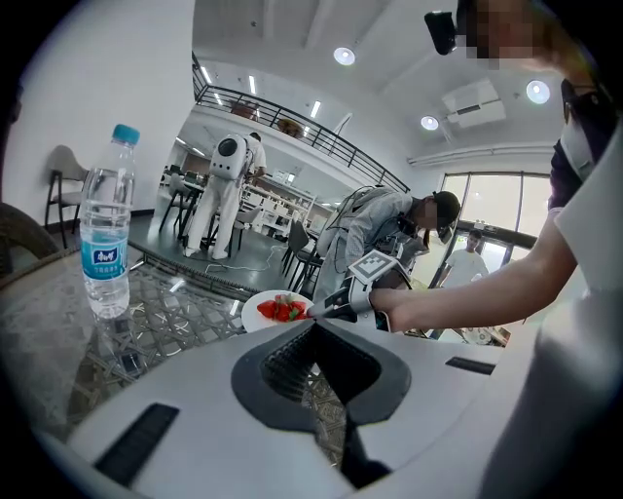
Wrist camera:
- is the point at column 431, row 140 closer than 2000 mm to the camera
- no
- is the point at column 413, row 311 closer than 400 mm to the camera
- yes
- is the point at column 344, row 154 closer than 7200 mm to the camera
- yes
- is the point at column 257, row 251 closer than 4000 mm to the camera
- yes
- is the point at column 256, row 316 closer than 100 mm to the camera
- no
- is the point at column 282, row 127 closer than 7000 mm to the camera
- yes
